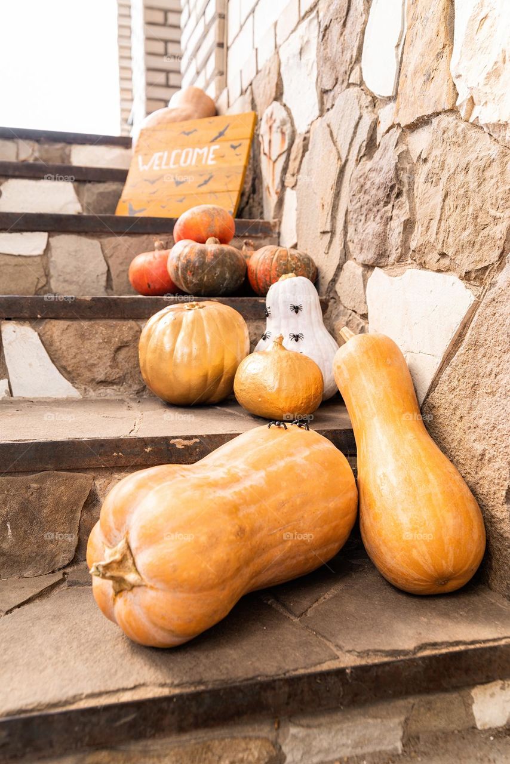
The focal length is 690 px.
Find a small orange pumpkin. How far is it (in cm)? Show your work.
Position in the image: (206, 267)
Opposite edges: (168, 262), (245, 273)
Apparent size = sqrt((245 - 168)^2 + (273 - 262)^2) = 78 px
Real size ≈ 16.6 cm
Depth = focal length * real size / apparent size = 690 * 16.6 / 78 = 146.8 cm
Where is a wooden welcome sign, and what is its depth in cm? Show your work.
Position in the image: (189, 166)
Opposite edges: (117, 205), (251, 134)
Apparent size = sqrt((251 - 117)^2 + (205 - 134)^2) = 152 px
Real size ≈ 42.9 cm
Depth = focal length * real size / apparent size = 690 * 42.9 / 152 = 194.7 cm
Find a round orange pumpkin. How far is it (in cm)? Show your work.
Position in the image: (193, 352)
Opposite edges: (146, 384), (242, 318)
Apparent size = sqrt((242 - 146)^2 + (384 - 318)^2) = 116 px
Real size ≈ 21.3 cm
Depth = focal length * real size / apparent size = 690 * 21.3 / 116 = 126.7 cm
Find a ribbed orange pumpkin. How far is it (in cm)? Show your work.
Position in the image: (218, 532)
Opposite edges: (94, 596), (346, 463)
Apparent size = sqrt((346 - 94)^2 + (596 - 463)^2) = 285 px
Real size ≈ 35.2 cm
Depth = focal length * real size / apparent size = 690 * 35.2 / 285 = 85.2 cm
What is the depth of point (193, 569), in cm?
80.6
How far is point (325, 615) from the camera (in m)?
0.894
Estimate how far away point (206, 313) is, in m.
1.277
